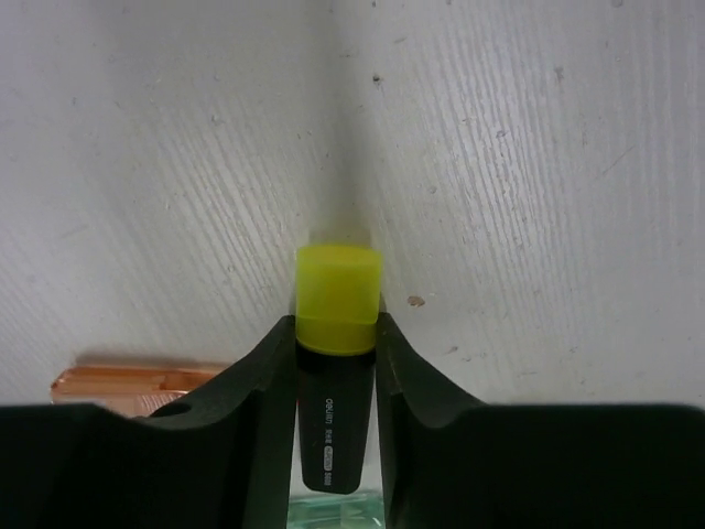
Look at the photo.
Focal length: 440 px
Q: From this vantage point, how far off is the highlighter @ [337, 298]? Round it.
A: 13 cm.
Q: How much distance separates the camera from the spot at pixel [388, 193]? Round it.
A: 13 cm.
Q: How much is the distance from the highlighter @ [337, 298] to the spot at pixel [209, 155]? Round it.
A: 6 cm.
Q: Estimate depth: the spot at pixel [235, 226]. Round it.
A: 14 cm.
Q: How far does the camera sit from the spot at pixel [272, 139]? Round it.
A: 12 cm.
